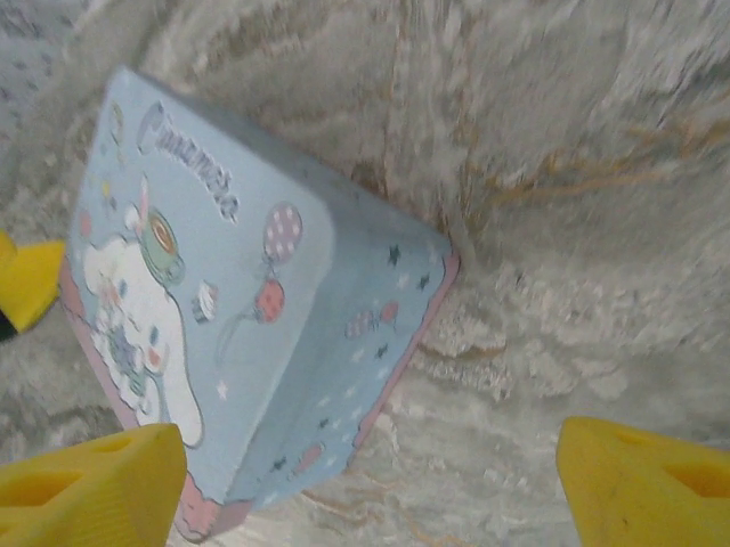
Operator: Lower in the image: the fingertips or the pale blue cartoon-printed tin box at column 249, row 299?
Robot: the fingertips
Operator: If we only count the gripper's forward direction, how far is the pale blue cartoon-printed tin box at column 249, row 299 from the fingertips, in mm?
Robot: 50 mm
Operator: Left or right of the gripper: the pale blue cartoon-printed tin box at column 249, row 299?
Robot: left
